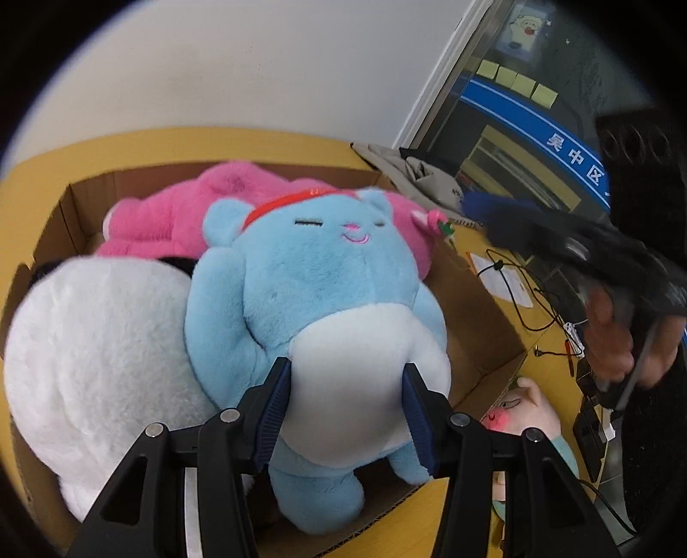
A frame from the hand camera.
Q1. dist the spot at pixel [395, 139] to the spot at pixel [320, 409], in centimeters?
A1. approx 98cm

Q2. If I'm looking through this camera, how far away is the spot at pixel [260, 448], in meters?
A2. It's 0.07m away.

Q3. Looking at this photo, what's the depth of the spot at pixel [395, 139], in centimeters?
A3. Its depth is about 84cm.

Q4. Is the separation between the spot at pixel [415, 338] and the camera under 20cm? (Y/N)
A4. Y

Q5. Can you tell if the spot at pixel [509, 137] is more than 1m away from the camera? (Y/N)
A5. N

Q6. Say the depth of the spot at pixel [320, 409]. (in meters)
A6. It's roughly 0.11m from the lens.

